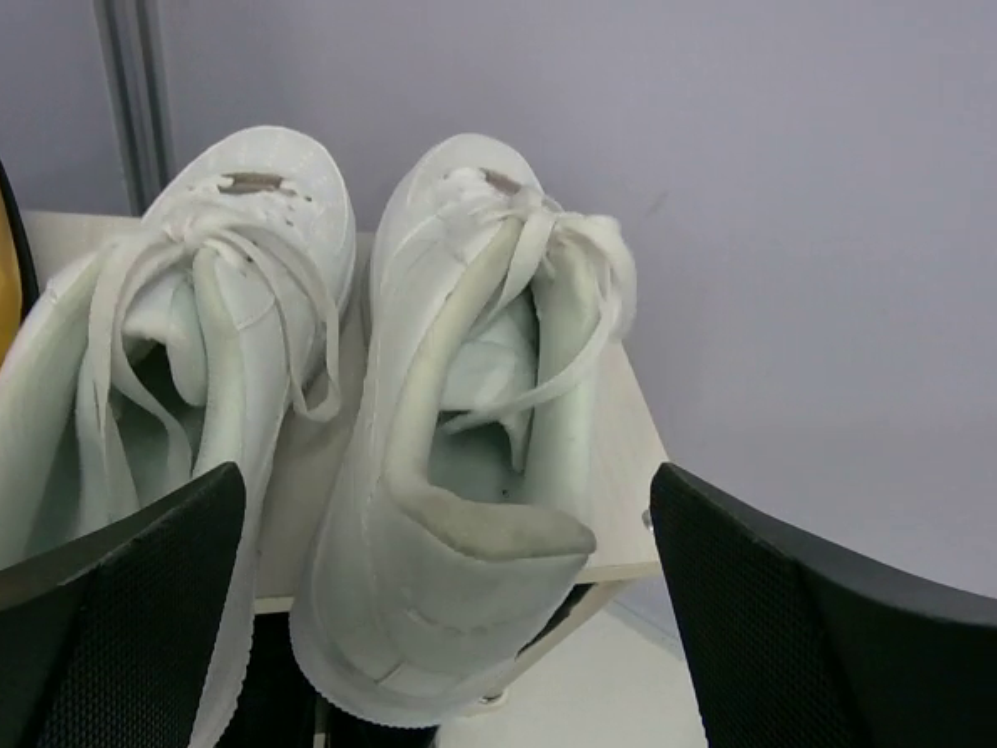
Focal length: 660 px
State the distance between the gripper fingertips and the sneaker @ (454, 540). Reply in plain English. The Euclidean distance from the gripper fingertips to the sneaker @ (454, 540) is 1.2cm.
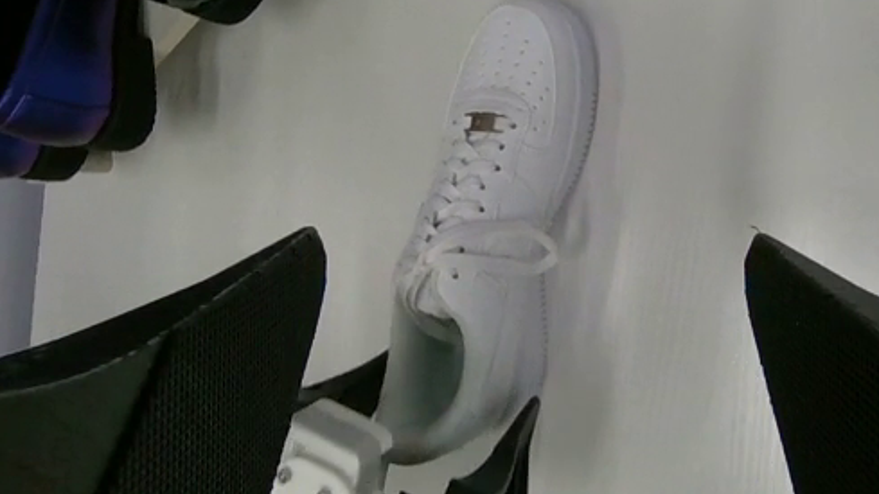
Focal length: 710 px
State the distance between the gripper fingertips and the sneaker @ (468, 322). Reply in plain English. The Euclidean distance from the gripper fingertips to the sneaker @ (468, 322) is 24.6cm.
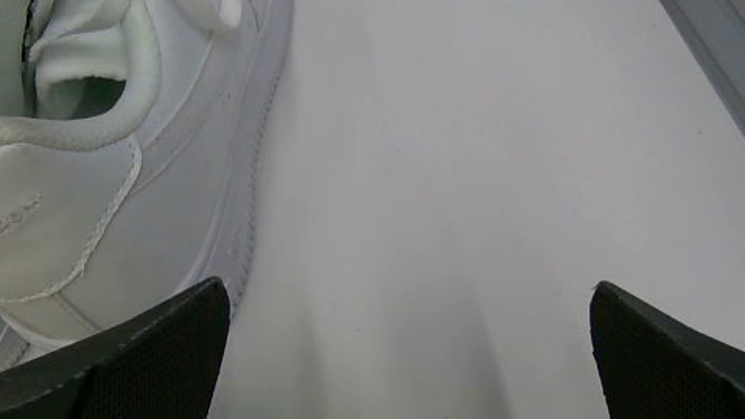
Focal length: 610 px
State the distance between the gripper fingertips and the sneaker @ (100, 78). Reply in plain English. The Euclidean distance from the gripper fingertips to the sneaker @ (100, 78) is 13.1cm.
